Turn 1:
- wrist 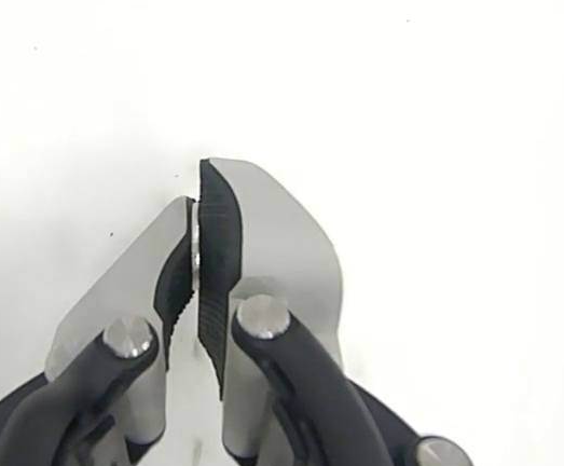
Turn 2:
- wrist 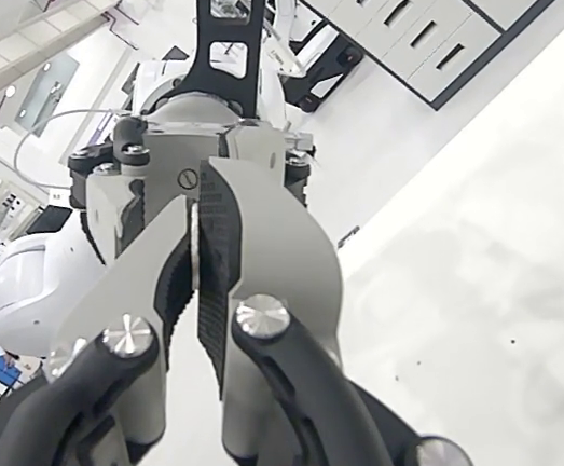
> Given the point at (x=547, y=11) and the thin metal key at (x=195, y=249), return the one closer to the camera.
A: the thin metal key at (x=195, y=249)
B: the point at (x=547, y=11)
A
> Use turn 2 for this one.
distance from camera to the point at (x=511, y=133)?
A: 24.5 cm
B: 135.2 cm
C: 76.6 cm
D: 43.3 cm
D
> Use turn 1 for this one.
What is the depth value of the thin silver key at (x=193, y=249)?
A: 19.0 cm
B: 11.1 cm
B
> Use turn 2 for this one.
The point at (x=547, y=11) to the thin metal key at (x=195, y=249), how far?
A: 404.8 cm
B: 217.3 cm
B
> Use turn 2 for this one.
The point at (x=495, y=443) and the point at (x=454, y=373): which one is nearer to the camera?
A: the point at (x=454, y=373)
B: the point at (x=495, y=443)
B
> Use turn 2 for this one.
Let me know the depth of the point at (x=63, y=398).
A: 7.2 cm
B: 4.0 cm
A
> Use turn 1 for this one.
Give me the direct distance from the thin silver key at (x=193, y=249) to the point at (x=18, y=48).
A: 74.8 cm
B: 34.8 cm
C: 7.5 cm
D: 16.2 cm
C
